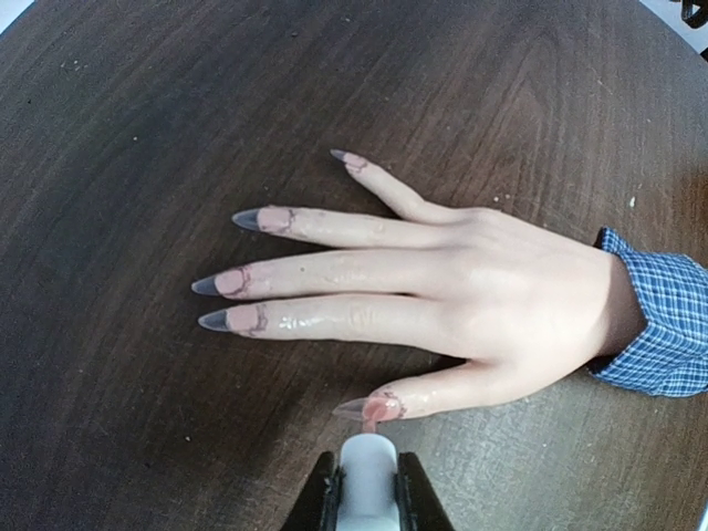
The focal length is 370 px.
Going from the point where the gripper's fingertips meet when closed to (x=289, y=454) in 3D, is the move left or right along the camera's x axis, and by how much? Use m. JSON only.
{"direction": "left", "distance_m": 0.033}

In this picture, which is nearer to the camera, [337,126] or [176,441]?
[176,441]

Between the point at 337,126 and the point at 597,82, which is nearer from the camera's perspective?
the point at 337,126

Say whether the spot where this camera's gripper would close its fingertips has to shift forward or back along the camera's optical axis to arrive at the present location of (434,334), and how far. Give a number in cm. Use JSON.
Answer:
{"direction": "forward", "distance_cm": 4.3}

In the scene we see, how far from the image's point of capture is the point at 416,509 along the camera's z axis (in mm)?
62

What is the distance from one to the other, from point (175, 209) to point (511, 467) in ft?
0.67

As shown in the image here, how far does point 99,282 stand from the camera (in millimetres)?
147

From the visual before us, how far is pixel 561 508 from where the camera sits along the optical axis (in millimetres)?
153

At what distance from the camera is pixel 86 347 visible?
140mm

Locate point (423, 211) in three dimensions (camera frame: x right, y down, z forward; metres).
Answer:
(0.026, -0.028, 0.161)

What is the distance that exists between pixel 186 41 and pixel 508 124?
206 millimetres

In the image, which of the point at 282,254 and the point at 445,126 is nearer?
the point at 282,254

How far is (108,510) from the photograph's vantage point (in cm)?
12.4

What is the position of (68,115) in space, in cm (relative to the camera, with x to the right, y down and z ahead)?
(-17.9, -9.8, 16.2)

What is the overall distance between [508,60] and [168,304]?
25.5 centimetres

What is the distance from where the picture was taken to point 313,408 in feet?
0.49

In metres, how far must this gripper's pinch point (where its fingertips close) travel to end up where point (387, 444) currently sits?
0.009

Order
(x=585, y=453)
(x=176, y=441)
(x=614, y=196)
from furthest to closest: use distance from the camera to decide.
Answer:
(x=614, y=196)
(x=585, y=453)
(x=176, y=441)

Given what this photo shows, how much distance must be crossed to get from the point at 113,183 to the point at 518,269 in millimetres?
197

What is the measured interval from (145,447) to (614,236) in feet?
0.89

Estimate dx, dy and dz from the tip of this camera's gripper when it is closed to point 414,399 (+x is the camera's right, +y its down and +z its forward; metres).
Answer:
(0.018, -0.007, 0.041)

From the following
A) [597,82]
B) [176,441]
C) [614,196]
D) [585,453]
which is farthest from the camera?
[597,82]

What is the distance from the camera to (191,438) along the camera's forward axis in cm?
13.9

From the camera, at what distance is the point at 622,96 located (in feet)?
0.76

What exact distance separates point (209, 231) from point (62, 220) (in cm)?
8.8

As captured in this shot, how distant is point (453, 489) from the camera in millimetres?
149

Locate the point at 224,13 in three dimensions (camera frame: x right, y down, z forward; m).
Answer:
(-0.092, -0.173, 0.192)
